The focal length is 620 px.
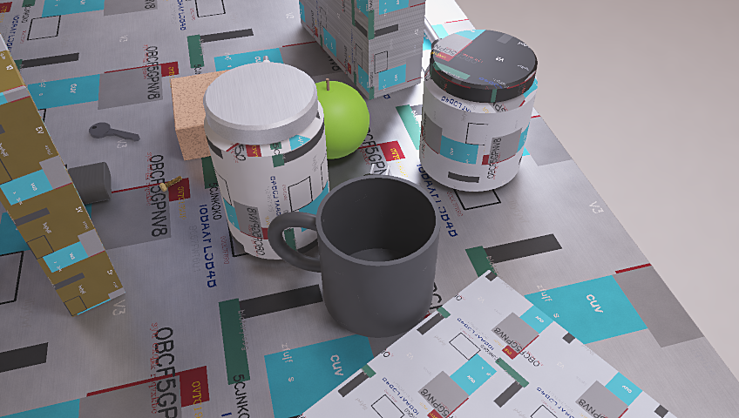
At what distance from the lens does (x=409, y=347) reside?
39.3cm

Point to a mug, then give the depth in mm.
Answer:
[370,234], 444 mm

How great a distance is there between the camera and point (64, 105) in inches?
23.09

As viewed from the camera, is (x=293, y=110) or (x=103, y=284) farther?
(x=103, y=284)

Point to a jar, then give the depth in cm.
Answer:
(267, 151), 37.7 cm

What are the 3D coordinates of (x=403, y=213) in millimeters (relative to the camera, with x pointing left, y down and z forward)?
(-23, 3, 422)

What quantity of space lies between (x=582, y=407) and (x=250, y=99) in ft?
0.888

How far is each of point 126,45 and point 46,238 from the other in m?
0.352

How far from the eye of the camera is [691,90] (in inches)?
78.75

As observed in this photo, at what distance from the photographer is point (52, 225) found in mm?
368

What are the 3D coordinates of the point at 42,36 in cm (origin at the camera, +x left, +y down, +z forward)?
(35.5, -18.8, 67.4)

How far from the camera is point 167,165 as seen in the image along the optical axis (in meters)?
0.527

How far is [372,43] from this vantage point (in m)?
0.546

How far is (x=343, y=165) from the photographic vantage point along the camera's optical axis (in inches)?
20.66

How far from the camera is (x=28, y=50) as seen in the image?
0.655m

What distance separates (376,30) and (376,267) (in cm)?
26.4

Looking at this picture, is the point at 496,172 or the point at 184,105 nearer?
the point at 496,172

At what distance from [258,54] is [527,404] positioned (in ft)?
1.459

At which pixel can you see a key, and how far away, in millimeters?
[107, 131], 554 millimeters

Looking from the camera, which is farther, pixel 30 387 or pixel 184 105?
pixel 184 105
